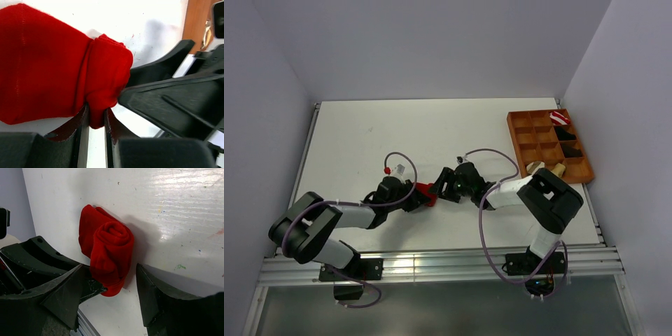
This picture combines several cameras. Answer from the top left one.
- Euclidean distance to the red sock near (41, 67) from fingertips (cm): 6.8
